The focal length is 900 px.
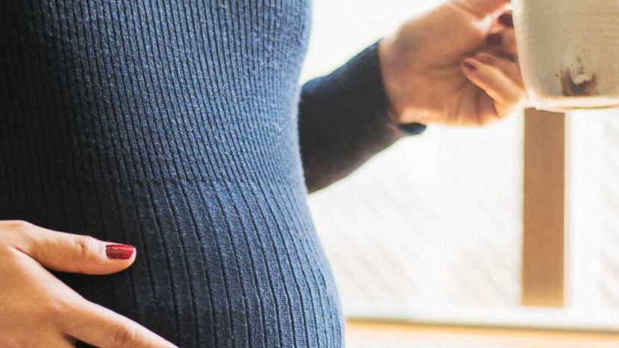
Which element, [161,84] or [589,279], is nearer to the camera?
[161,84]

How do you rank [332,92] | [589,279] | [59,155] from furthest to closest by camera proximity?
[589,279] → [332,92] → [59,155]

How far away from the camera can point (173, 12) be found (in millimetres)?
562

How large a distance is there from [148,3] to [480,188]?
3086 mm

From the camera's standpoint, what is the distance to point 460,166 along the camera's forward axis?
139 inches

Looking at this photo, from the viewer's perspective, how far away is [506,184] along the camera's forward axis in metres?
3.62

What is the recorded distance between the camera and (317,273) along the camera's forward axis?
588 mm

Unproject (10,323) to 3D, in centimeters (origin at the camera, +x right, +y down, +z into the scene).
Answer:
(-14, 7, 42)

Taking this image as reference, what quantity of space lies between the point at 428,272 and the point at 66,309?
3209mm

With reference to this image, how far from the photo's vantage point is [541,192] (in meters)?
1.22

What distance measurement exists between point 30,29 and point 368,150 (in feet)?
1.37

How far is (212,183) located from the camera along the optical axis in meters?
0.54

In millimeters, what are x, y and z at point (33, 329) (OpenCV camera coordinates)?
(-134, 76, 427)

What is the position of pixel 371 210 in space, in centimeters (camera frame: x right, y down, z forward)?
(24, 14, 356)

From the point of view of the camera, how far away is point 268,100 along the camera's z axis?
0.61m

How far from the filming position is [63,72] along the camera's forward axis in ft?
1.67

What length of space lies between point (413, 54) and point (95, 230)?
426 mm

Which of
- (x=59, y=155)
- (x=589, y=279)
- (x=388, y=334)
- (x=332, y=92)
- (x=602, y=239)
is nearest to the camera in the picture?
(x=59, y=155)

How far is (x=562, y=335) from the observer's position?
1052 millimetres

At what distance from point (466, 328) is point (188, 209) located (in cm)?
61

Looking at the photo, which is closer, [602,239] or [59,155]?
[59,155]

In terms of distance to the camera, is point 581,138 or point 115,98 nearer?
point 115,98

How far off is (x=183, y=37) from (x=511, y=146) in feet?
10.4
